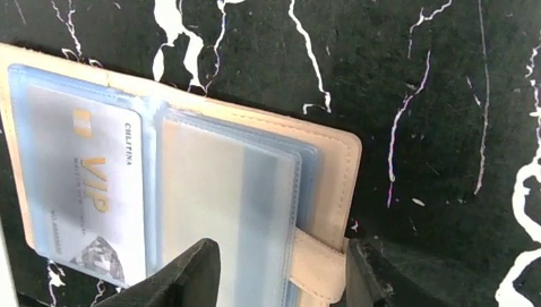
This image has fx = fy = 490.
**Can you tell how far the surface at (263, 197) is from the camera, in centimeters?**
17.6

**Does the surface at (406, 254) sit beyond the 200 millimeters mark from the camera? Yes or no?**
no

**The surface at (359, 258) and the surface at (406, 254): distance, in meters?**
0.062

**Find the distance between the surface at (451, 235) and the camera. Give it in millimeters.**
163

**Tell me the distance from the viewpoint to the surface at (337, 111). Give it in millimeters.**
165

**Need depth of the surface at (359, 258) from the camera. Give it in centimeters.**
11.8

